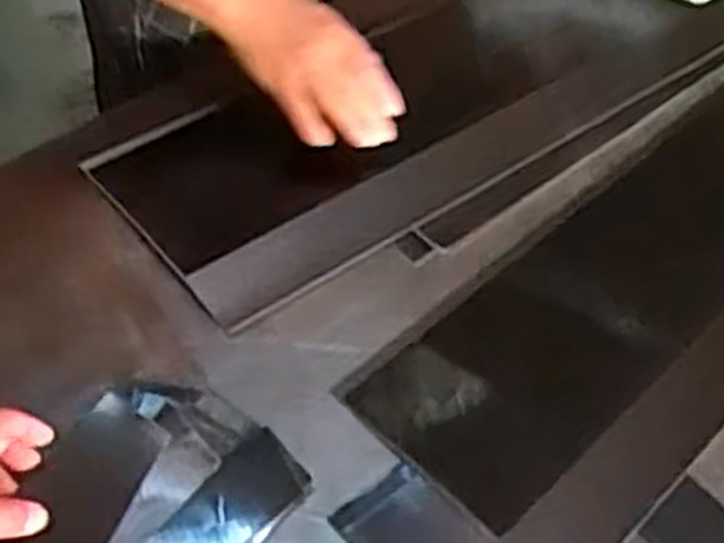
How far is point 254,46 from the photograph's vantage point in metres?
0.81

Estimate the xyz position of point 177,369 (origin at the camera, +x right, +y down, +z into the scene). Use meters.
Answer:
(-0.123, 0.065, 0.706)

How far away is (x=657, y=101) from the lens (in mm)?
917

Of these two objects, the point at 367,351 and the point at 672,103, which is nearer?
the point at 367,351

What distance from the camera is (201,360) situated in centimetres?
71.4

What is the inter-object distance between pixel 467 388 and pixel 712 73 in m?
0.43

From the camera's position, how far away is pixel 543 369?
73.4 centimetres

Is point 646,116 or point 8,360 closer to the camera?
point 8,360

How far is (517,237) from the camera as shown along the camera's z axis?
2.647ft

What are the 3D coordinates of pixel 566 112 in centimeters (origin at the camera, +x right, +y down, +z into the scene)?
(17.9, -13.9, 87.9)

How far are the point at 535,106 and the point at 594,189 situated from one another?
0.09 meters

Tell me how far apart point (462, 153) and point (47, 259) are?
33.0cm

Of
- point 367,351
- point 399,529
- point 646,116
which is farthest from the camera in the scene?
point 646,116

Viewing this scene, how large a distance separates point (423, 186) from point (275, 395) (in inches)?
8.48

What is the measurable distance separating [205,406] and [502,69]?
43.9 centimetres

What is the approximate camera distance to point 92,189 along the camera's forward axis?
786mm

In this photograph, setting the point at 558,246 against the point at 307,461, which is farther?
the point at 558,246

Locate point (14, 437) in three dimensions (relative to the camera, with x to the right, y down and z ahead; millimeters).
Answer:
(-198, 95, 611)

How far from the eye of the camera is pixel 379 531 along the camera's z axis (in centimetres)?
64.4

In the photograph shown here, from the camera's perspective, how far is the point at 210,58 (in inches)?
36.88

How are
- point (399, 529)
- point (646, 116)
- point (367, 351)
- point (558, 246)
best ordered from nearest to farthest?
point (399, 529) → point (367, 351) → point (558, 246) → point (646, 116)

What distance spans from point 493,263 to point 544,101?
0.578ft

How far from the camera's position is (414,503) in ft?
2.16
